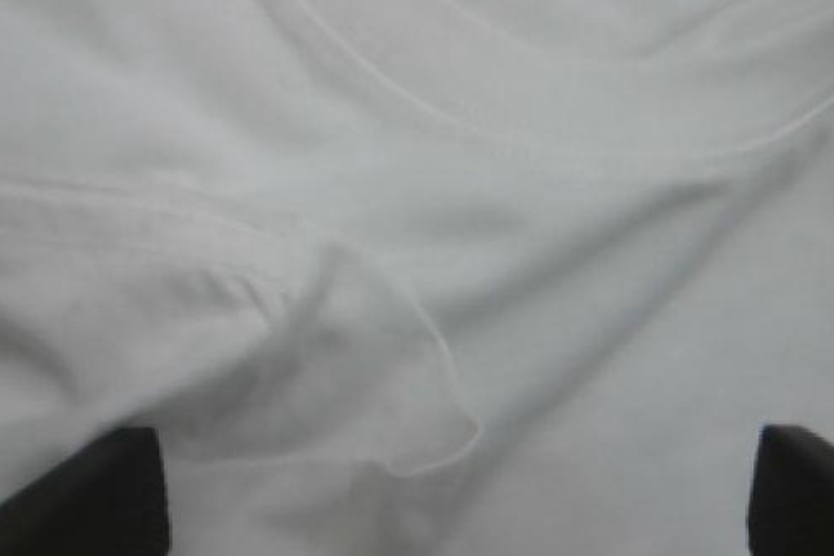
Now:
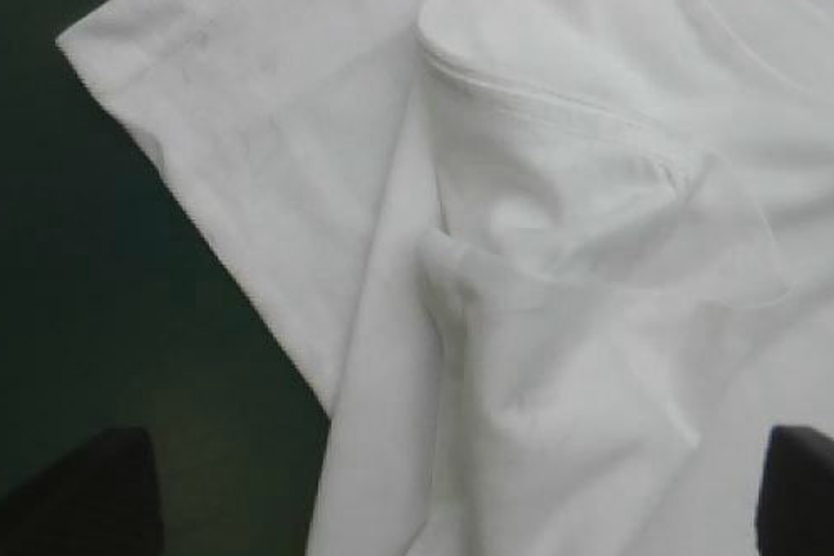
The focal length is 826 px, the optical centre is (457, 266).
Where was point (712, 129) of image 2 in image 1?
[342, 195]
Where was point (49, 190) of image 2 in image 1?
out of view
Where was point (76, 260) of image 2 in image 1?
out of view
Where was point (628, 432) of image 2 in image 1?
out of view
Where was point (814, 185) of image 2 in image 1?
[499, 260]
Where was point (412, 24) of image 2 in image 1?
out of view
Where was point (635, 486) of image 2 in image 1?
out of view
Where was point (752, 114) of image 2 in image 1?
[397, 167]
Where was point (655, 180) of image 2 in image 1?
[231, 304]
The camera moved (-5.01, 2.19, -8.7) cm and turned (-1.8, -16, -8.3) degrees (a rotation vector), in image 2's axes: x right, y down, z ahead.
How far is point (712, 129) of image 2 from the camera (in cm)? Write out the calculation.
Match in image 1: (342, 195)
Lens distortion: small
Without the rotation = (342, 195) rotated by (1.8, 16, 8.3) degrees = (587, 169)
Shift in x = 587 - 712 = -125 px
Pixels from centre = 587 - 457 = 130 px
Depth = (focal length * move right - pixels from centre * move ahead) / shift = (826 * (-5.01) - 130 * (-8.7)) / (-125) = (-4138.26 - (-1131)) / (-125) = -3007.26 / (-125) = 24.1 cm
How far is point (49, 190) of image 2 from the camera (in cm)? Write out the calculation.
Match in image 1: out of view, so can't triangulate
Depth ≈ 25.8 cm
